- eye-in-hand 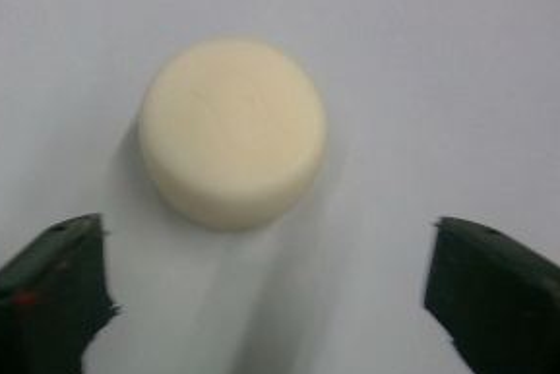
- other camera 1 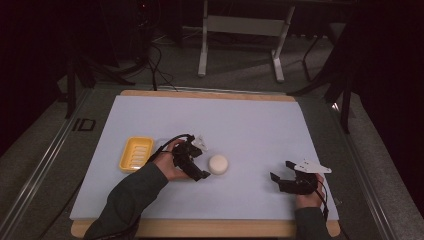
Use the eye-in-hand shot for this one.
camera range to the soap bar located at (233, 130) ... 5 inches
